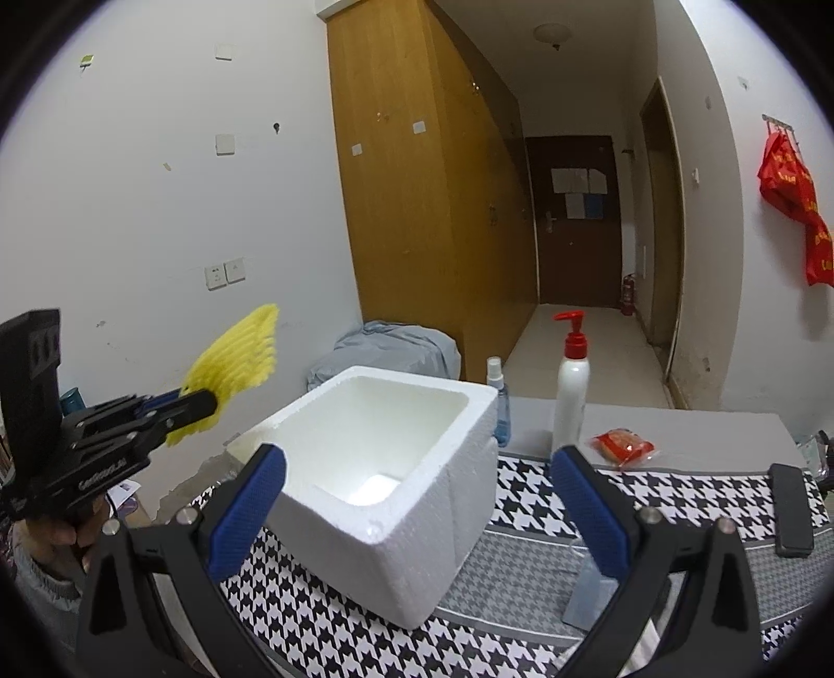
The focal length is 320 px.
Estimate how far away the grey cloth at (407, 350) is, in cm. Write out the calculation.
Real size ≈ 64.3 cm
Edge pixels: (324, 357), (457, 346)
Size in pixels = √((457 - 324)² + (357 - 346)²) = 133 px
Depth = focal length × real size / size in pixels = 320 × 64.3 / 133 = 154.7 cm
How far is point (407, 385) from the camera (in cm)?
30.8
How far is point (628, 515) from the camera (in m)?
0.06
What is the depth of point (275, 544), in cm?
30.6
